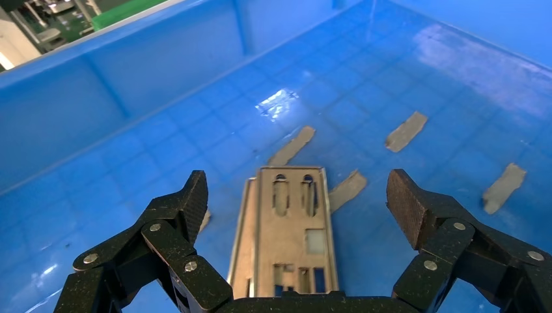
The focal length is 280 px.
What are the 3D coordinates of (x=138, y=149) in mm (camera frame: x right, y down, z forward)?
(-111, -9, 227)

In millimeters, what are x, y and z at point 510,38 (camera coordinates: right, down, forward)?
(218, -113, 261)

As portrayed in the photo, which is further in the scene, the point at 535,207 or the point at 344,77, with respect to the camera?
the point at 344,77

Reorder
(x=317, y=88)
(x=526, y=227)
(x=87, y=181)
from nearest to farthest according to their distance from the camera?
(x=526, y=227), (x=87, y=181), (x=317, y=88)

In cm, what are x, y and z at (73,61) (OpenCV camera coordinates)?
(-13.3, -6.4, 18.3)

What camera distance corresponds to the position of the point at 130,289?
0.101m

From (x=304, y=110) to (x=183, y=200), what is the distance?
145 millimetres

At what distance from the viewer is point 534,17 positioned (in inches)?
9.52

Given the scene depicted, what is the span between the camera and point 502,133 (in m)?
0.215

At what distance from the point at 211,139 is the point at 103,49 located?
0.311 feet

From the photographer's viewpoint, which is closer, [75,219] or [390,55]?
[75,219]

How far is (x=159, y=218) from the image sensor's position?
11.4cm

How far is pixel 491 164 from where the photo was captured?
201 mm

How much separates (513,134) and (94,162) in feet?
1.067

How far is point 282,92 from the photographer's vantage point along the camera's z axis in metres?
0.255

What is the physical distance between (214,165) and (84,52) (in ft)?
0.371

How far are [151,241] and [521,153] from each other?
24.8 cm

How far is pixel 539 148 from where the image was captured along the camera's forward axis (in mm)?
206

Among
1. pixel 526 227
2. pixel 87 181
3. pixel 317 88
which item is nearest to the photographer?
pixel 526 227

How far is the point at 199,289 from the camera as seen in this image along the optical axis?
0.079m

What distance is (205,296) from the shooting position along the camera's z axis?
77 mm

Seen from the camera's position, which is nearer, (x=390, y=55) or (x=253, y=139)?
(x=253, y=139)

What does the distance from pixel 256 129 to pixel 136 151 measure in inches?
3.85
